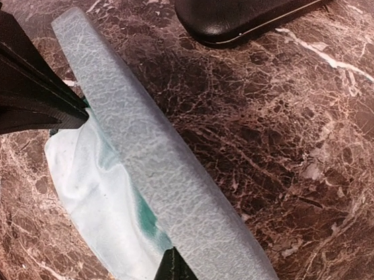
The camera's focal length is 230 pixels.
the lid at [172, 175] ↔ the black case at [258, 8] distance ... 13 centimetres.
the spot at [122, 217] ↔ the spot at [164, 255] distance ... 6 centimetres.
the spot at [32, 25] ↔ the spot at [296, 264] distance ... 39 centimetres.
the spot at [87, 71] ↔ the spot at [212, 197] distance ... 6 centimetres.
the lid at [172, 175] camera range ... 6 centimetres.
which farther the spot at [32, 25] vs the black case at [258, 8] ... The spot at [32, 25].
larger camera distance the spot at [296, 264] or the spot at [212, 197] ... The spot at [296, 264].
viewer distance to the spot at [283, 100] ... 14 centimetres.
